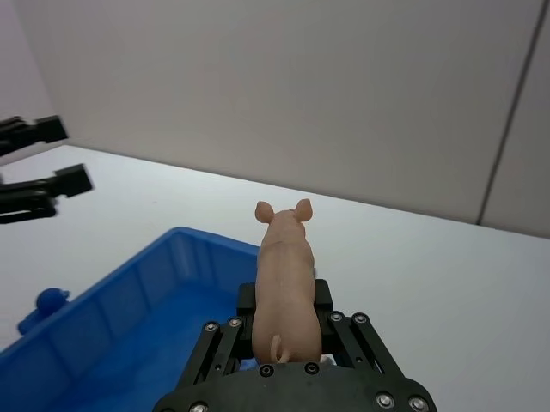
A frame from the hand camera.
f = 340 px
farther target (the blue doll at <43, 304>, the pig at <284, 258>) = blue doll
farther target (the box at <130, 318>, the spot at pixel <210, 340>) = box at <130, 318>
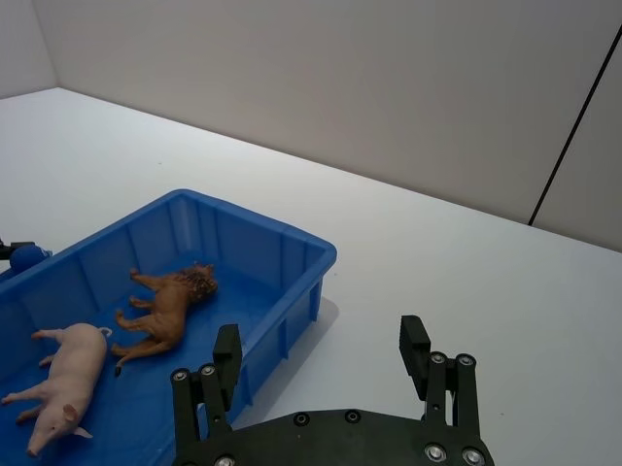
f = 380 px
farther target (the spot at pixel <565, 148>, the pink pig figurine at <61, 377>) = spot at pixel <565, 148>
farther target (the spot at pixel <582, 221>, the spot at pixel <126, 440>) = spot at pixel <582, 221>
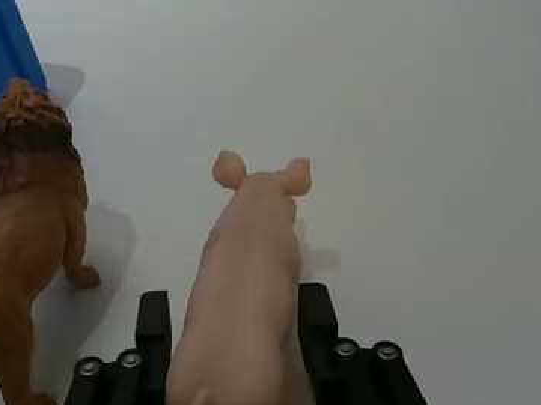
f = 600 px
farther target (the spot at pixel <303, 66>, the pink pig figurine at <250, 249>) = spot at pixel <303, 66>
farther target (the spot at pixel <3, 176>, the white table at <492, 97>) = white table at <492, 97>
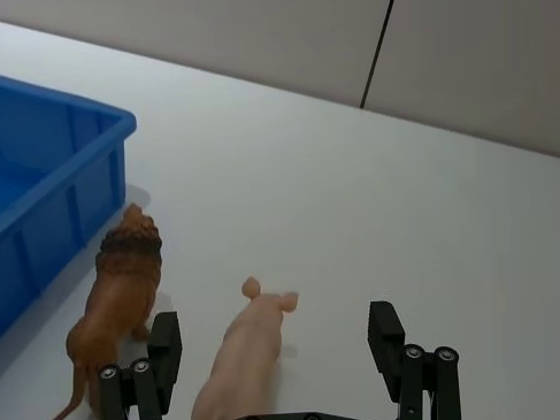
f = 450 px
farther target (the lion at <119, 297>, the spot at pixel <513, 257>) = spot at pixel <513, 257>
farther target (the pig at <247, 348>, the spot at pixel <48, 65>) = spot at pixel <48, 65>
